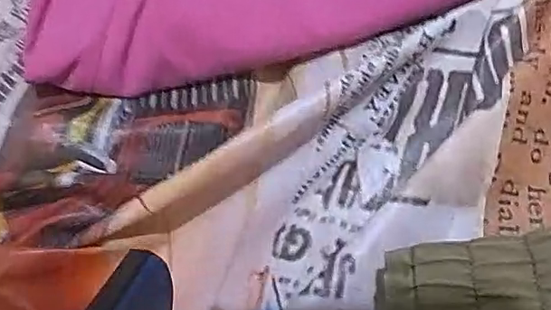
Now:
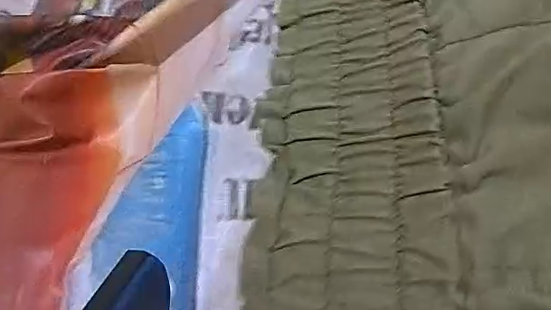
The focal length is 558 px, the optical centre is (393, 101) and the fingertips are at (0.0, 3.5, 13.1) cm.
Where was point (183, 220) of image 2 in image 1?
out of view
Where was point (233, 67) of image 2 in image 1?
[282, 295]
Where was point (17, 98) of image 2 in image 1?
out of view
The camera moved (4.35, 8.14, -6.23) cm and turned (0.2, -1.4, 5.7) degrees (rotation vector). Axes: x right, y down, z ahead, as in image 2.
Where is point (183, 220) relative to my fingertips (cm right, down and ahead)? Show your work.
Match in image 1: out of view, so can't triangulate
Depth by eye ≈ 18.5 cm
Right of the camera ≈ -7.5 cm
Down from the camera ≈ 4.2 cm
Offset = (right, down, depth) − fingertips = (-7.5, 4.2, 18.5) − (0.0, 3.5, 13.1) = (-7.5, 0.7, 5.4) cm
Between the fingers? no
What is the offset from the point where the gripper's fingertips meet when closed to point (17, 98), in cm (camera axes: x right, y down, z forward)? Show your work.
Match in image 1: out of view, so can't triangulate
Depth by eye ≈ 22.8 cm
Right of the camera ≈ -18.4 cm
Down from the camera ≈ -0.2 cm
Offset = (right, down, depth) − fingertips = (-18.4, -0.2, 22.8) − (0.0, 3.5, 13.1) = (-18.4, -3.7, 9.7) cm
Between the fingers? no
